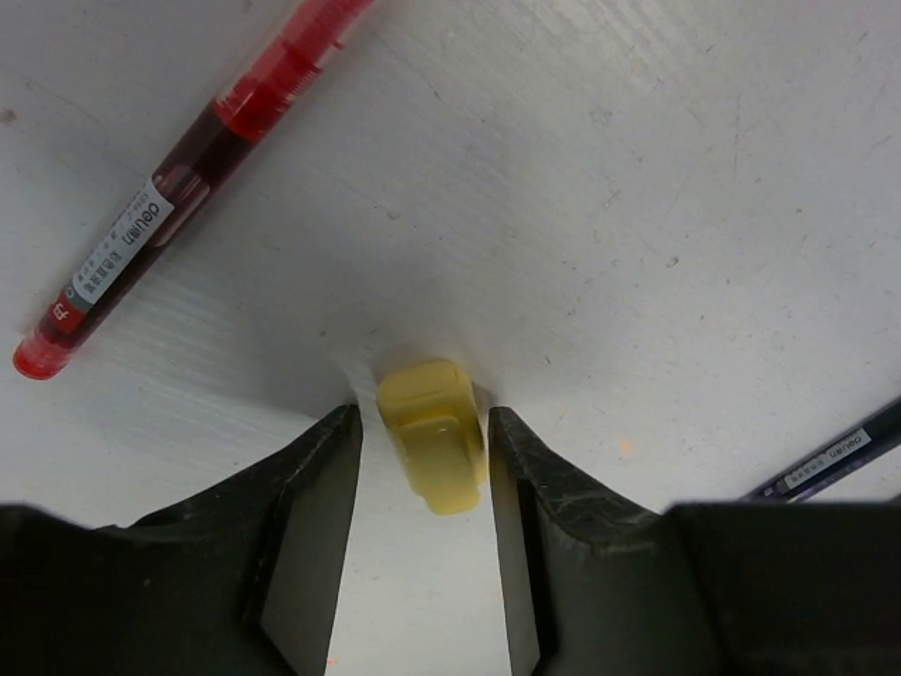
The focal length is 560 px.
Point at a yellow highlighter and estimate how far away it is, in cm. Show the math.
Location: (427, 400)
Edge pixels: (397, 451), (479, 426)
Apparent size = sqrt((479 - 397)^2 + (451 - 426)^2) = 86 px
Actual size ≈ 2.2 cm
Distance from the camera = focal length * actual size / apparent size = 560 * 2.2 / 86 = 14.3 cm
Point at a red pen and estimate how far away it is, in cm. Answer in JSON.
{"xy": [230, 127], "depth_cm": 9.1}
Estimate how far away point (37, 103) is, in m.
0.091
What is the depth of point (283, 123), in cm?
9.7
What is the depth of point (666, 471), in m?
0.184
